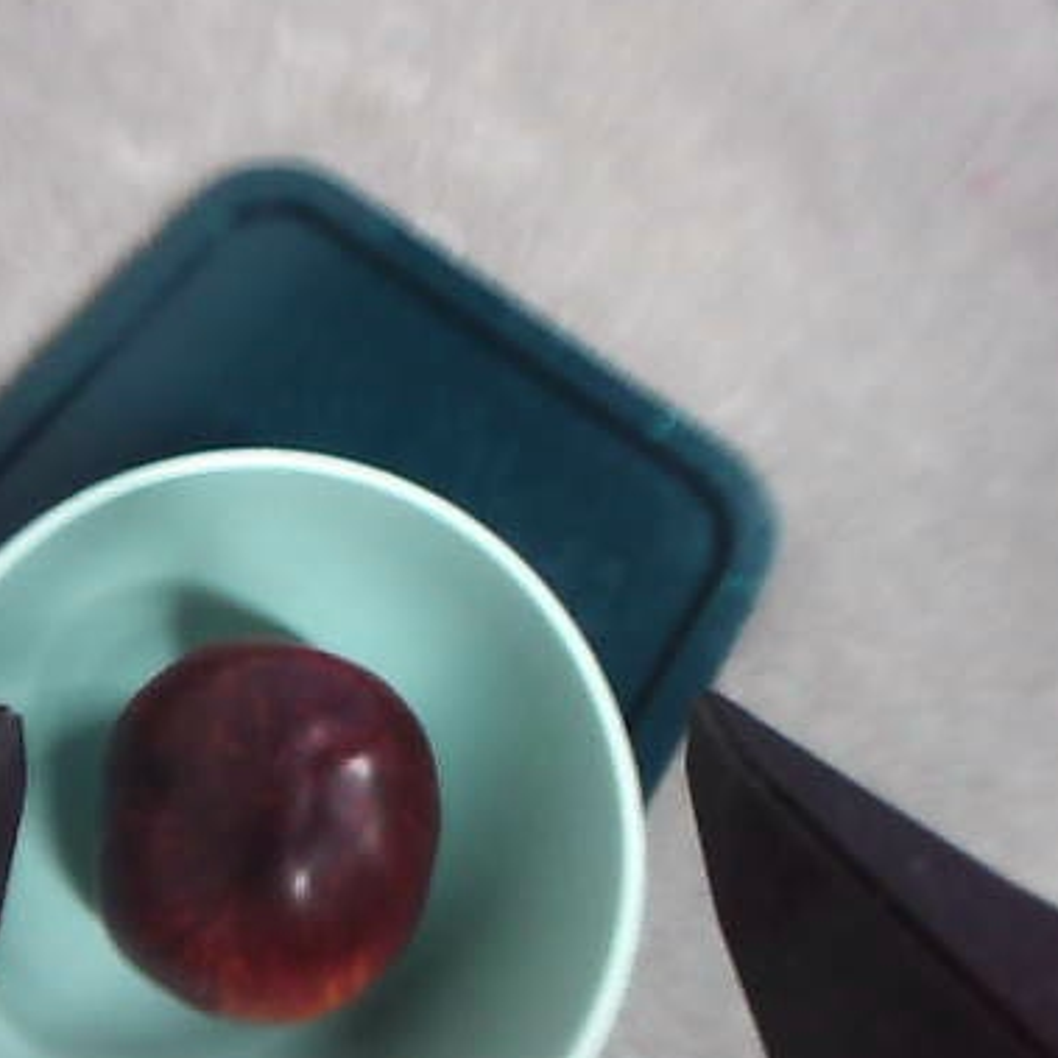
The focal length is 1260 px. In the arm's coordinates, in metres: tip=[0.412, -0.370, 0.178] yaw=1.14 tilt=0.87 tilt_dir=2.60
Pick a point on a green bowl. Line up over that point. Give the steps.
Green bowl: pixel (233, 542)
Spot straight below the gripper: (305, 883)
Error right in the image ~ -0.013 m
Error up in the image ~ 0.066 m
Image right, in the arm's axes = (cos(yaw), sin(yaw)) = (cos(1.14), sin(1.14)) = (0.418, 0.909)
Image up, in the arm's axes = (-sin(yaw), cos(yaw)) = (-0.909, 0.418)
Move = error right * image right + error up * image up = -0.013 * (0.418, 0.909) + 0.066 * (-0.909, 0.418) = (-0.065, 0.016) m
Goal = tip + move = (0.412, -0.370) + (-0.065, 0.016) = (0.347, -0.354) m
Length of the move = sqrt((-0.065)**2 + 0.016**2) = 0.067 m
Already lined up (within 0.02 m)? 0.067 >= 0.02, so no
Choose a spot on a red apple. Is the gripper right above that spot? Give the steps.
Red apple: pixel (269, 771)
Spot straight below the gripper: (305, 883)
Error right in the image ~ -0.006 m
Error up in the image ~ 0.016 m
Image right, in the arm's axes = (cos(yaw), sin(yaw)) = (cos(1.14), sin(1.14)) = (0.418, 0.909)
Image up, in the arm's axes = (-sin(yaw), cos(yaw)) = (-0.909, 0.418)
Move = error right * image right + error up * image up = -0.006 * (0.418, 0.909) + 0.016 * (-0.909, 0.418) = (-0.017, 0.001) m
Goal = tip + move = (0.412, -0.370) + (-0.017, 0.001) = (0.395, -0.369) m
Length of the move = sqrt((-0.017)**2 + 0.001**2) = 0.017 m
Lined up (within 0.02 m)? 0.017 < 0.02, so yes
